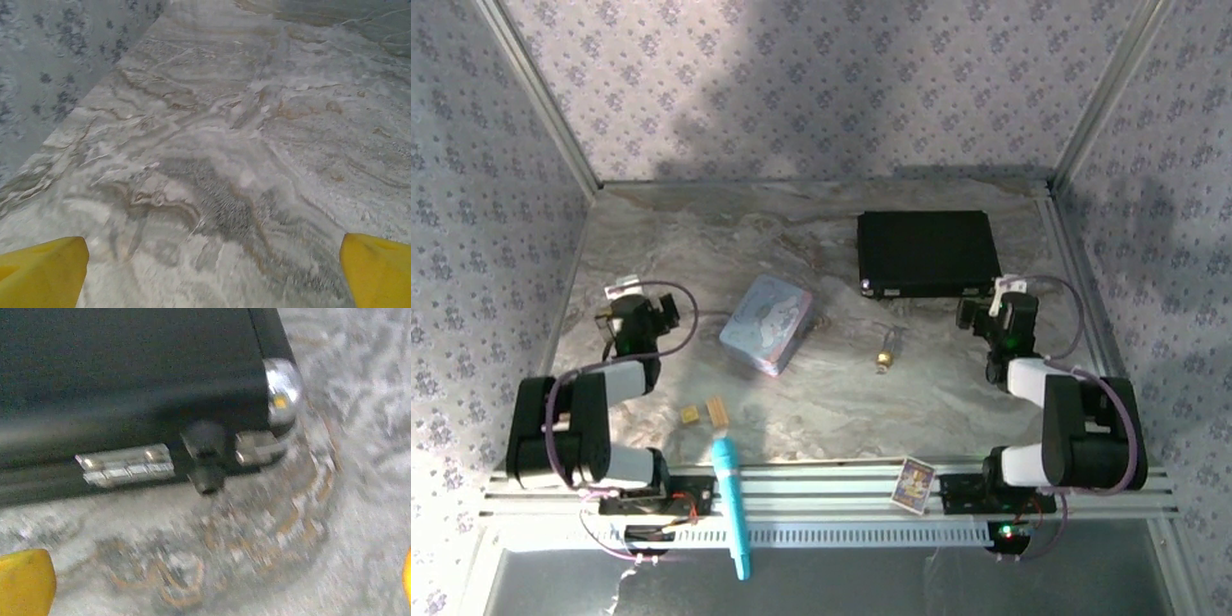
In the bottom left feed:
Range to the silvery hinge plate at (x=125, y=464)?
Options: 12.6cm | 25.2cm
12.6cm
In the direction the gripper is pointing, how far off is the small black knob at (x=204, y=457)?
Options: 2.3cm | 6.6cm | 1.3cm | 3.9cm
3.9cm
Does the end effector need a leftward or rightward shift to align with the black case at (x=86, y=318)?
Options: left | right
left
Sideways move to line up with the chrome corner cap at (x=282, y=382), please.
1.8cm right.
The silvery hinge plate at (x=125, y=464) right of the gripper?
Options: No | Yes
No
